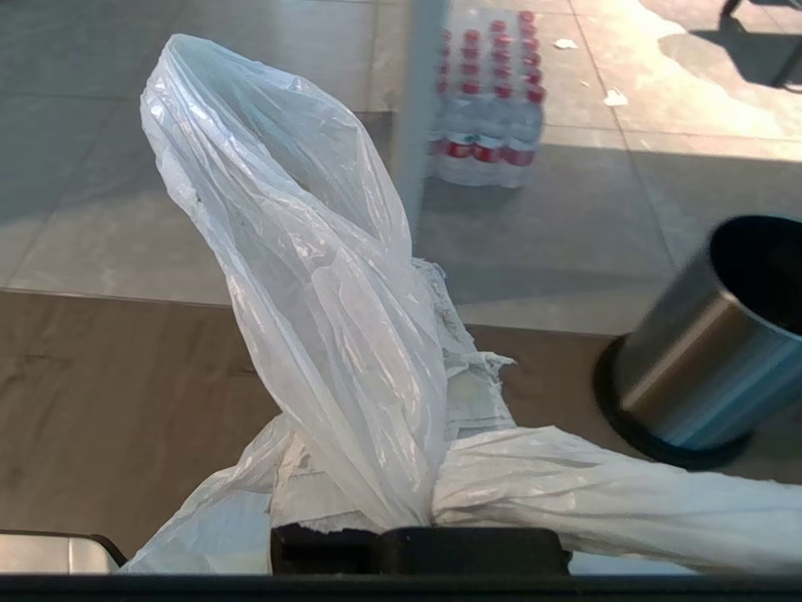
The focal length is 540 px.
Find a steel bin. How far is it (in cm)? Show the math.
Location: (733, 334)
Endpoints: (682, 271), (790, 401)
Apparent span = sqrt((790 - 682)**2 + (401 - 271)**2) = 169 px
True span ~ 21.1 cm
Distance from the camera = focal length * true span / apparent span = 540 * 21.1 / 169 = 67.4 cm
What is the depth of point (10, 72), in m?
1.414
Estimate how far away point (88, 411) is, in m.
0.811
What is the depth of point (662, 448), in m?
0.790
